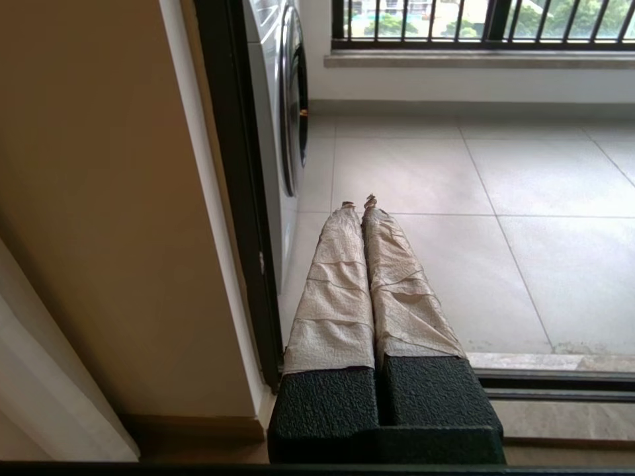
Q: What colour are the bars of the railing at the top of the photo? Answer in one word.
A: Black
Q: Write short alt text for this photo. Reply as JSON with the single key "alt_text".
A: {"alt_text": "A gripper with two tape-wrapped fingers points through a doorway toward a tiled balcony with a front-loading machine on the left and a railing at the back."}
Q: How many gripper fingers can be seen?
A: Two gripper fingers can be seen.
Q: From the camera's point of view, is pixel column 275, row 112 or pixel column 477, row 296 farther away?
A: Pixel column 477, row 296
